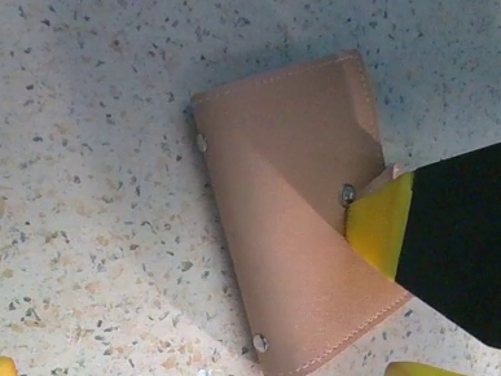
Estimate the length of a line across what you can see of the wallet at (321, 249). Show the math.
True span ~ 10.4 cm
Edges: (272, 72), (348, 345)
Apparent span = sqrt((348 - 272)**2 + (345 - 72)**2) = 283 px
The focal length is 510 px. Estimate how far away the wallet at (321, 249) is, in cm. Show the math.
Distance from the camera = focal length * true span / apparent span = 510 * 10.4 / 283 = 18.7 cm
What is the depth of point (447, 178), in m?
0.145
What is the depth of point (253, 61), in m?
0.193
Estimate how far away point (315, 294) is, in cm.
18.3
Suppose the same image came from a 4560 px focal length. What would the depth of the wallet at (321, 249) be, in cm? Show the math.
Distance from the camera = focal length * true span / apparent span = 4560 * 10.4 / 283 = 167.6 cm
